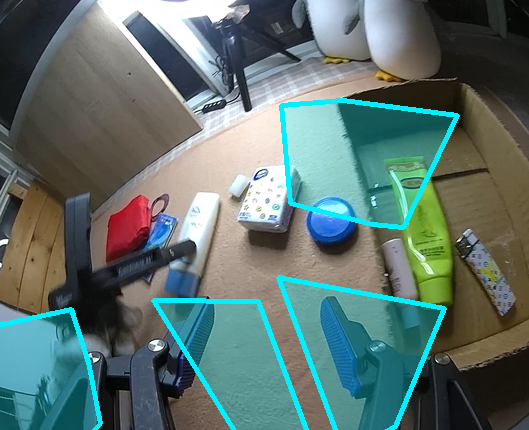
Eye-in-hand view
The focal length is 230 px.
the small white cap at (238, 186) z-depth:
30 centimeters
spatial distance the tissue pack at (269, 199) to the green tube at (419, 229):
15 centimeters
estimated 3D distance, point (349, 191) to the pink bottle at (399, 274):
11 centimeters
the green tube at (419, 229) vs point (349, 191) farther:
point (349, 191)
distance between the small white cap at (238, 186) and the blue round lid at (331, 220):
14 centimeters
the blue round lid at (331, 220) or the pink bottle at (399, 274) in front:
the pink bottle
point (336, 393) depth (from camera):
15 centimeters
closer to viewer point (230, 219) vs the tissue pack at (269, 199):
the tissue pack at (269, 199)
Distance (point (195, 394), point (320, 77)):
54 centimeters
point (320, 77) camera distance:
37 centimeters
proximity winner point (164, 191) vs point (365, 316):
point (365, 316)
